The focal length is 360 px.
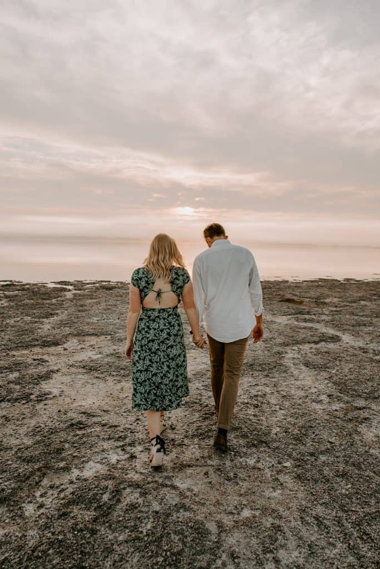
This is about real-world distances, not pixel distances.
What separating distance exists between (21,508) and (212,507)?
1.55 meters

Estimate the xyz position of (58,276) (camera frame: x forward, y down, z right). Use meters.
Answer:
(23.23, -0.49, -8.58)

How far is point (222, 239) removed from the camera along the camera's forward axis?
154 inches

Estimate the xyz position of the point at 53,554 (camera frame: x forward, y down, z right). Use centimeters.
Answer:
(248, 188, -95)

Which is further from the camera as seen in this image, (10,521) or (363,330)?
(363,330)

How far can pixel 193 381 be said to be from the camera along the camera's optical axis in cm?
562

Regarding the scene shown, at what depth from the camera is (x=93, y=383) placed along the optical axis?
540 cm

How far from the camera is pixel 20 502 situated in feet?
9.70

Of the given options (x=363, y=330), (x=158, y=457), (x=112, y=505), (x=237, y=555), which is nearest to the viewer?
(x=237, y=555)

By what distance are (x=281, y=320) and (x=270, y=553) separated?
25.0 feet

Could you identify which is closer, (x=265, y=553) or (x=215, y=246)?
(x=265, y=553)

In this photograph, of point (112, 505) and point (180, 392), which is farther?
point (180, 392)

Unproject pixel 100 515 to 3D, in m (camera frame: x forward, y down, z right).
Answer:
(2.82, 1.83, -0.71)

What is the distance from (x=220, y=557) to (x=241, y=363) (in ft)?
5.76

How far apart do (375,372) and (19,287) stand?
567 inches

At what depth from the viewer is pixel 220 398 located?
4164mm

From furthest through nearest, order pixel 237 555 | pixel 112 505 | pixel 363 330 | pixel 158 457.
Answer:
pixel 363 330, pixel 158 457, pixel 112 505, pixel 237 555

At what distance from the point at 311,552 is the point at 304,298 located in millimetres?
11888

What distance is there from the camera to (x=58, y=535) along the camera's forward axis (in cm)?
263

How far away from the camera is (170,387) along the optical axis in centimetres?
366

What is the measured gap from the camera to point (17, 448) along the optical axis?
369cm

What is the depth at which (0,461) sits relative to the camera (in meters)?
3.48

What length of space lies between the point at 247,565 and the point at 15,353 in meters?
5.61
